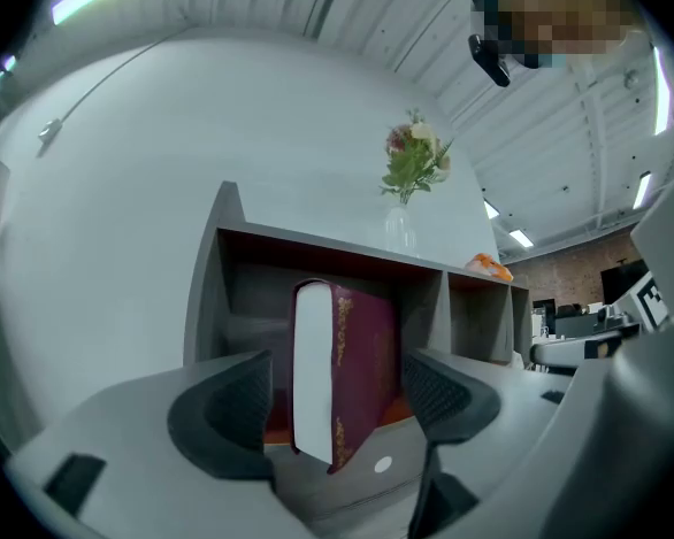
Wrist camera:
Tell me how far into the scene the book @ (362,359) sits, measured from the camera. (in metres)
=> 0.153
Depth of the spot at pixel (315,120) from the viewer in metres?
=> 0.410
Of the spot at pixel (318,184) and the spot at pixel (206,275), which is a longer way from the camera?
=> spot at pixel (318,184)
